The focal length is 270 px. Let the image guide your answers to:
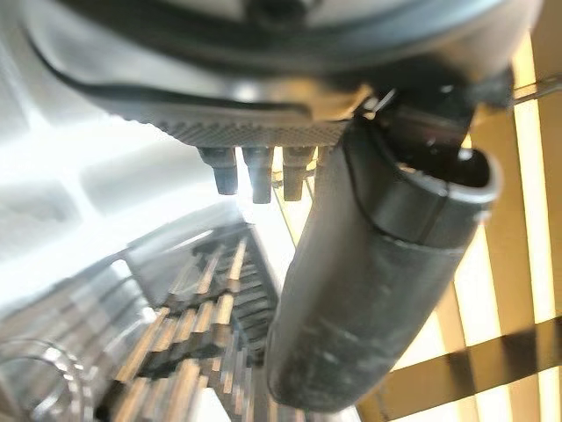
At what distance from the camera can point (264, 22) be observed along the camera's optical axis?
41 millimetres

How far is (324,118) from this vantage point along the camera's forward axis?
0.203ft

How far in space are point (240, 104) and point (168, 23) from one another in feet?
0.06

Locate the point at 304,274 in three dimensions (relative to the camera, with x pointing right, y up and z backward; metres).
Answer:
(0.003, -0.014, -0.068)

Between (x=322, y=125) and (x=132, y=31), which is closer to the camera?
(x=132, y=31)

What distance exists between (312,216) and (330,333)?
0.095 ft

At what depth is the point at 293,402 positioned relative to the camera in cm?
8.1

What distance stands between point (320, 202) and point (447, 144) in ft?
0.09

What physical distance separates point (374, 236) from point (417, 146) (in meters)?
0.02

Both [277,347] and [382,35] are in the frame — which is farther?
[277,347]

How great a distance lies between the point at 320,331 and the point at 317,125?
0.05 m

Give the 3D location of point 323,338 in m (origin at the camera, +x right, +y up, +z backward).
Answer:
(0.008, -0.029, -0.066)

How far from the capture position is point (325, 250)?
0.200ft

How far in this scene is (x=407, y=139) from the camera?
5.4 cm

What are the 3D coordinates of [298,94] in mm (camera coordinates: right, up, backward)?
(1, 25, -53)

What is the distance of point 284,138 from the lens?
2.97 inches

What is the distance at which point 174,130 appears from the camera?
72 mm

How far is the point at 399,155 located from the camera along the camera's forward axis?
0.06 metres

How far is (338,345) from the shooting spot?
0.07 m

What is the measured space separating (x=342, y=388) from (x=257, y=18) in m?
0.08

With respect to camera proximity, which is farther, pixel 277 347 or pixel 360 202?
pixel 277 347
